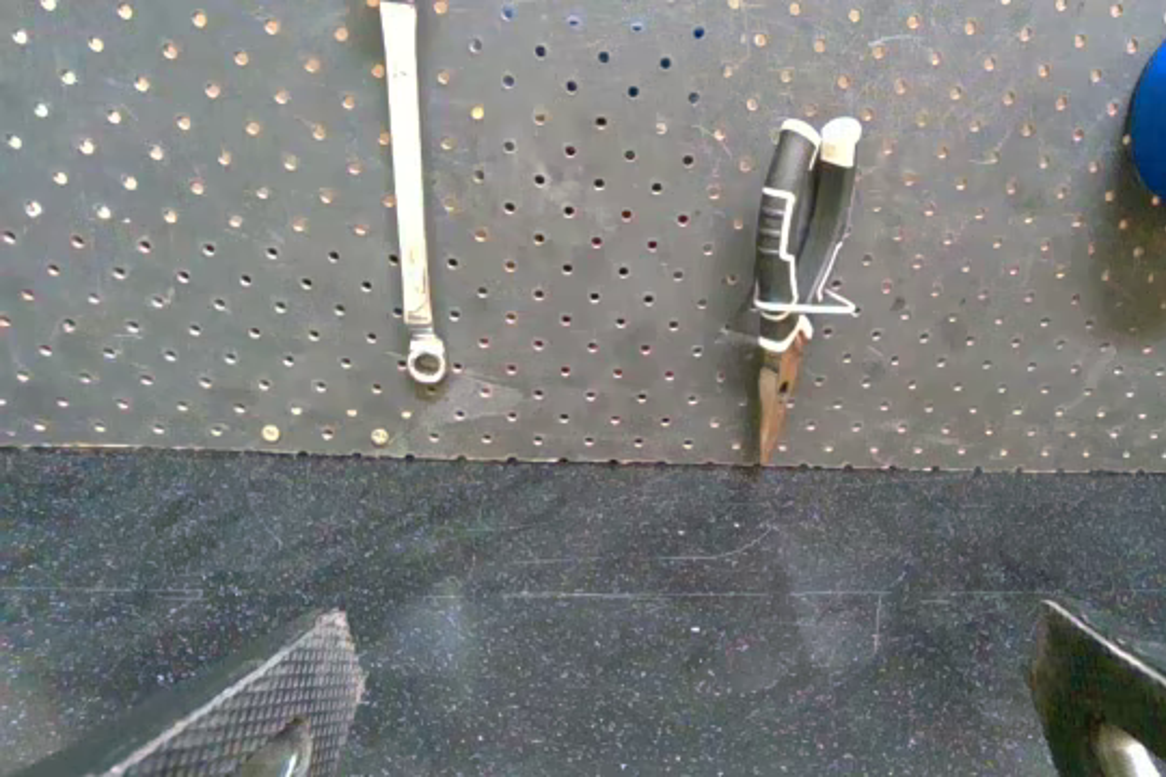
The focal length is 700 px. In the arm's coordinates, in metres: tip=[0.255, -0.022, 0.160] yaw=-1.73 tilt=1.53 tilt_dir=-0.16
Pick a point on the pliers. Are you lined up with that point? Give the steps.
Pliers: pixel (789, 257)
Where the gripper would land if lowered vertically: below the image
Gap right in the image ≈ 0.034 m
Gap up in the image ≈ 0.225 m
Image right, in the arm's axes = (cos(yaw), sin(yaw)) = (cos(-1.73), sin(-1.73)) = (-0.159, -0.987)
Image up, in the arm's axes = (-sin(yaw), cos(yaw)) = (0.987, -0.159)
Move = gap right × image right + gap up × image up = 0.034 × (-0.159, -0.987) + 0.225 × (0.987, -0.159) = (0.217, -0.069) m
New position = tip + move = (0.255, -0.022) + (0.217, -0.069) = (0.472, -0.091) m
Length of the move = √(0.217² + (-0.069)²) = 0.228 m
Lined up (within 0.02 m)? 0.228 ≥ 0.02, so no
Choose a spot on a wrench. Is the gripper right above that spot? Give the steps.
Wrench: pixel (407, 195)
Where the gripper would land if lowered vertically: below the image
Gap right in the image ≈ -0.131 m
Gap up in the image ≈ 0.226 m
Image right, in the arm's axes = (cos(yaw), sin(yaw)) = (cos(-1.73), sin(-1.73)) = (-0.159, -0.987)
Image up, in the arm's axes = (-sin(yaw), cos(yaw)) = (0.987, -0.159)
Move = gap right × image right + gap up × image up = -0.131 × (-0.159, -0.987) + 0.226 × (0.987, -0.159) = (0.244, 0.093) m
New position = tip + move = (0.255, -0.022) + (0.244, 0.093) = (0.499, 0.071) m
Length of the move = √(0.244² + 0.093²) = 0.261 m
Lined up (within 0.02 m)? 0.261 ≥ 0.02, so no
